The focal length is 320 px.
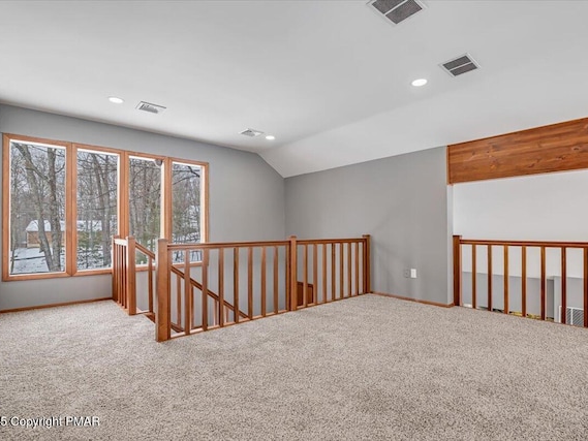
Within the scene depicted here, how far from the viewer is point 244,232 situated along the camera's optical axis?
19.4 feet

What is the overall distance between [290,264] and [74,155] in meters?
3.17

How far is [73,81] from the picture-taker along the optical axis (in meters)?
3.15

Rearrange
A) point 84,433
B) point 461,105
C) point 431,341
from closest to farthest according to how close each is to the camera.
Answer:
point 84,433, point 431,341, point 461,105

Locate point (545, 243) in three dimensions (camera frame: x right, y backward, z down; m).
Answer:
(2.80, -3.57, 0.25)

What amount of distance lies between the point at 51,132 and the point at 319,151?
3672mm

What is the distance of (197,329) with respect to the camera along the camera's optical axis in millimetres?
3186

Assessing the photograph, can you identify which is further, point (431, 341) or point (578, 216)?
point (578, 216)

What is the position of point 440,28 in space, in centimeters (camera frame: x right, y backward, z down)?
(103, -225, -135)

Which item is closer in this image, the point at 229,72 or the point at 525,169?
the point at 229,72

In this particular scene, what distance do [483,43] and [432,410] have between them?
255cm

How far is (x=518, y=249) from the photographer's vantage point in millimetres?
6760

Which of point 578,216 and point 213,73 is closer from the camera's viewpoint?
point 213,73

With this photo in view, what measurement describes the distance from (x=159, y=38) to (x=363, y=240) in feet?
12.0

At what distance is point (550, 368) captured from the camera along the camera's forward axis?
228 cm

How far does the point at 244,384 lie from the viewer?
2.08m

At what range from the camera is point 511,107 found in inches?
130

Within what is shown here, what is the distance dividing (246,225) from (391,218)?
8.48 feet

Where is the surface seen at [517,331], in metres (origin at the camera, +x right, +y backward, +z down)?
(2.15, -3.09, 1.06)

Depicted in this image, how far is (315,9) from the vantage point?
210 centimetres

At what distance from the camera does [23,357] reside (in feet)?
8.31

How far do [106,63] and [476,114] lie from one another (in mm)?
3679

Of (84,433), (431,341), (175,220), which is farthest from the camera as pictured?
(175,220)
